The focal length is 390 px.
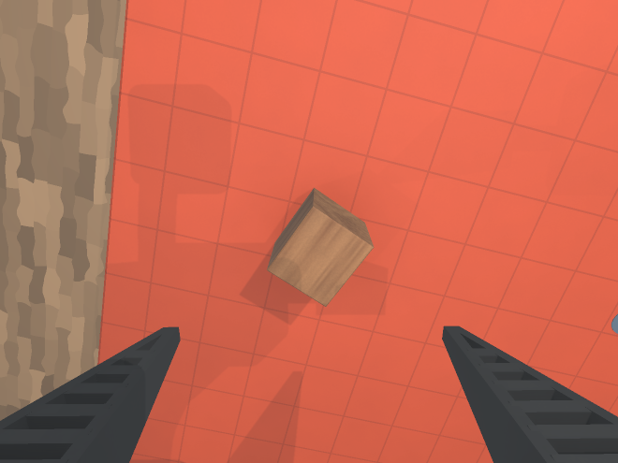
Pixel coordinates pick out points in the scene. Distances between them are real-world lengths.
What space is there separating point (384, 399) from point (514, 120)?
0.19 metres

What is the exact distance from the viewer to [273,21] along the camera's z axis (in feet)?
0.61

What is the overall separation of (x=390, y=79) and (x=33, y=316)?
1369mm

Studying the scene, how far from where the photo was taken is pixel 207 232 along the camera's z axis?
22.3cm

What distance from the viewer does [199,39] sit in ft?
0.62

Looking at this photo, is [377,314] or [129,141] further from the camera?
[377,314]

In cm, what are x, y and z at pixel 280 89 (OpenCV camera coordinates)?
(-1.4, -7.2, 19.7)

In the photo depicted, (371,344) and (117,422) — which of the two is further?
(371,344)

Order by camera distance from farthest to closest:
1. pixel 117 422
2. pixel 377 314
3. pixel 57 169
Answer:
pixel 57 169 → pixel 377 314 → pixel 117 422

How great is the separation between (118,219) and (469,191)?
0.20 m

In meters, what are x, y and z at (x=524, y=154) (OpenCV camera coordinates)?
(0.115, -0.041, 0.204)

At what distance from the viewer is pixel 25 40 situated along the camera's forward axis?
942mm

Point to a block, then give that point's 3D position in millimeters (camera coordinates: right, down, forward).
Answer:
(320, 248), at (6, 8, 183)

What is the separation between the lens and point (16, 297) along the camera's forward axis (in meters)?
1.18

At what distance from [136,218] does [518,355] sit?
0.25 metres

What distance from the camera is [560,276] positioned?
0.23m

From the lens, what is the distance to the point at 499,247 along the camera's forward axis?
22.2cm

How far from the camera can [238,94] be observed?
19.8 cm
